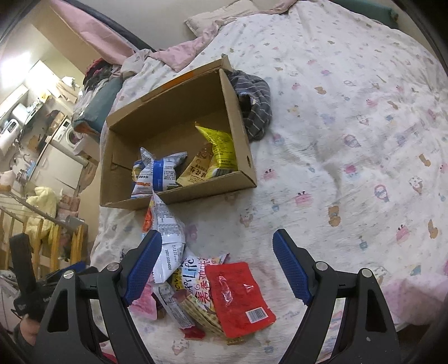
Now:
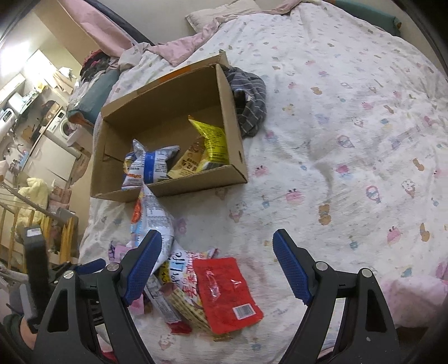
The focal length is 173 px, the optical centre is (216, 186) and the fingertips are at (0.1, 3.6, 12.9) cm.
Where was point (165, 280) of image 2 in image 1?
[178, 286]
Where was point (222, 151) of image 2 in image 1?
[230, 157]
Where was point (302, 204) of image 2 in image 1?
[311, 207]
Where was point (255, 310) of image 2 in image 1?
[268, 313]
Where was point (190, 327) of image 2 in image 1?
[204, 332]
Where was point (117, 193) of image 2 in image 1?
[127, 202]
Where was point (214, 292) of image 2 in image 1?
[226, 297]
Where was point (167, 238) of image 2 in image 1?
[179, 246]
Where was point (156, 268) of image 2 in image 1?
[168, 275]
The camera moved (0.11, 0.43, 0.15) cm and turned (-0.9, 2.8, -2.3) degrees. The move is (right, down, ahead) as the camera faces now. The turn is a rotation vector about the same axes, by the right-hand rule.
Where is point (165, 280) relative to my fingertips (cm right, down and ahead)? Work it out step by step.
Same point in image 1: (178, 286)
Lens distortion: too large to triangulate
Depth by eye ≈ 18.3 cm
Right of the camera ≈ -6.3 cm
Down from the camera ≈ 11.6 cm
From the fingertips = (right, down, depth) - fingertips = (-6.3, 11.6, 18.3) - (0.1, 3.6, 12.9) = (-6.4, 8.0, 5.4) cm
If I closed now, would that point be between the fingertips? no
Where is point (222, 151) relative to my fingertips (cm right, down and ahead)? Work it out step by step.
Same point in image 1: (230, 157)
Lens distortion: small
With the camera's turn undone = (230, 157) rotated by (0.9, -2.8, 2.3) degrees = (223, 155)
Parallax in y = 155 - 151 = 4 px, too small to triangulate
Depth by eye ≈ 22.7 cm
Right of the camera = (x - centre x) × depth / focal length = (222 - 216) × 22.7 / 173 = 0.8 cm
Down from the camera = (y - centre y) × depth / focal length = (151 - 186) × 22.7 / 173 = -4.6 cm
From the fingertips = (right, down, depth) - fingertips = (0.8, -4.6, 22.7) - (0.1, 3.6, 12.9) = (0.7, -8.2, 9.8) cm
If I closed now, would that point be between the fingertips? no
